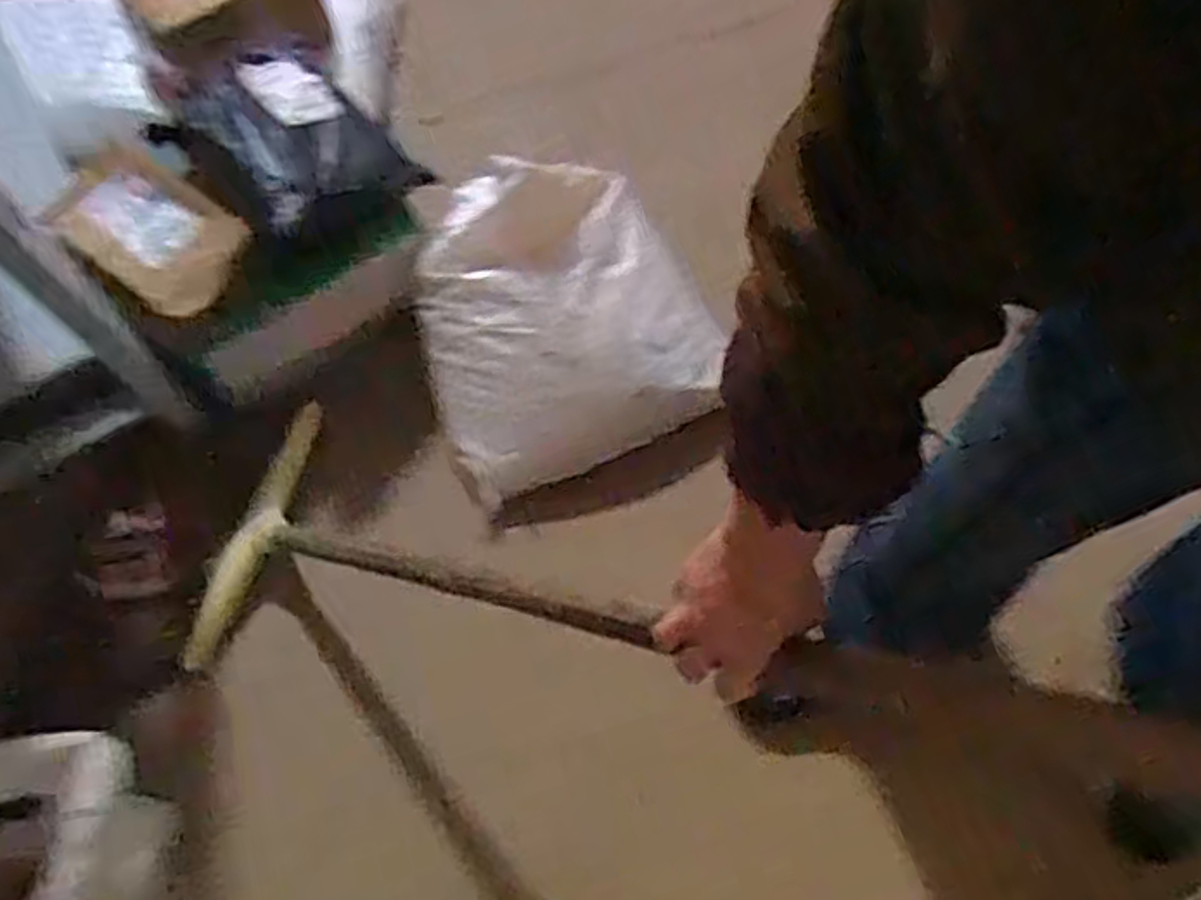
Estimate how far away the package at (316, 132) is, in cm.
120.0
